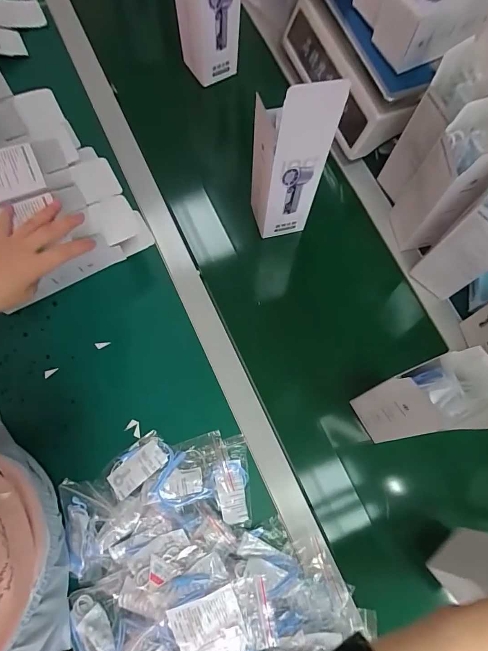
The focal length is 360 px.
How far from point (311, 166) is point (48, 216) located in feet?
1.065

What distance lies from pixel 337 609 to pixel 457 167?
57.5cm

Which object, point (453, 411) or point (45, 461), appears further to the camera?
point (45, 461)

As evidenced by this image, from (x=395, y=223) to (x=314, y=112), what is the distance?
0.266m

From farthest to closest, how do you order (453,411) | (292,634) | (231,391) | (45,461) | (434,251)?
(231,391) > (434,251) > (45,461) > (292,634) > (453,411)

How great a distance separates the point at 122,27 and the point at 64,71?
22.48 inches

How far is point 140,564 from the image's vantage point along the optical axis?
39.9 cm

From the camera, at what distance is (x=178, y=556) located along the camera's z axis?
39.9cm

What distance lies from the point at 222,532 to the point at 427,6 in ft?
2.373

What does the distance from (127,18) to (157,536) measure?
128.1cm

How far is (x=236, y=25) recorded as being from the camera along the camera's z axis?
2.161ft

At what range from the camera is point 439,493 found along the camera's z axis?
711 millimetres

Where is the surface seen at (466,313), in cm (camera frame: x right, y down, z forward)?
(34.7, -1.2, 56.6)

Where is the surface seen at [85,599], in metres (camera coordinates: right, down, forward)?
(-0.198, 0.344, 0.404)

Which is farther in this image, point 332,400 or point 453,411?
point 332,400

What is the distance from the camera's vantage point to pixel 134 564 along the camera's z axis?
399mm

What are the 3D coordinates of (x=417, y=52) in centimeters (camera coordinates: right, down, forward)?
(24.2, -37.0, 56.4)

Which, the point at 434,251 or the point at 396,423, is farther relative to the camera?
the point at 434,251

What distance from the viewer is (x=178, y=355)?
561 millimetres

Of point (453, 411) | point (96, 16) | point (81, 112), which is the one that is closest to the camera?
point (453, 411)

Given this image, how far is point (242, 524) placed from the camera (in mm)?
435

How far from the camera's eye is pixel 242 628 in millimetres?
366

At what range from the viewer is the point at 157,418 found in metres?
0.552
